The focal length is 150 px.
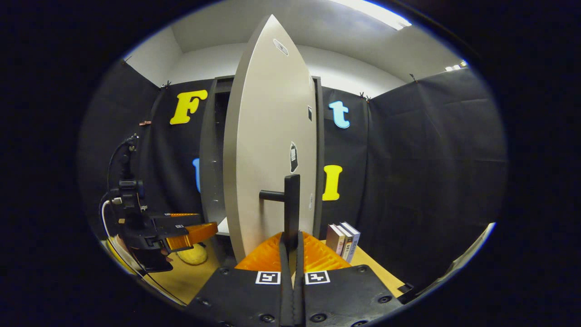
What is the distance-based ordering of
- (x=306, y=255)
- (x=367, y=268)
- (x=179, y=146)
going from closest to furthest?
(x=367, y=268) → (x=306, y=255) → (x=179, y=146)

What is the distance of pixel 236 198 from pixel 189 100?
865mm

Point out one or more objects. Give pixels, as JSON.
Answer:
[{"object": "dark door handle", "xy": [291, 204]}, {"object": "wooden table", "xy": [190, 277]}]

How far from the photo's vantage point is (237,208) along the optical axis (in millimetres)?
88

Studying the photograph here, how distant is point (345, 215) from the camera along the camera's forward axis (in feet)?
2.124

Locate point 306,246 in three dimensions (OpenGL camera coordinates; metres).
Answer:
(0.011, -0.068, -0.095)

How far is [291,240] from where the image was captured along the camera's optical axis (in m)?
0.104

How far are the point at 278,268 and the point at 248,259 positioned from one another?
22 millimetres

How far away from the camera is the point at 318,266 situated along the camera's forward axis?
0.067 meters

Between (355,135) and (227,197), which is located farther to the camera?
(355,135)

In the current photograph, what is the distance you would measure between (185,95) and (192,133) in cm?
27.9

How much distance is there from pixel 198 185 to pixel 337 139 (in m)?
0.763

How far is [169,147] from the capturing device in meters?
0.591

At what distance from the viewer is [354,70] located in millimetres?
744

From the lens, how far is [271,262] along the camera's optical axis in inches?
2.93

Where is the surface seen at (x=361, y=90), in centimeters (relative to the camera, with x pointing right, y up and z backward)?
(43.9, 54.9, -73.2)

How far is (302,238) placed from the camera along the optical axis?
107 millimetres

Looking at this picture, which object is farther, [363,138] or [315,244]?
[363,138]
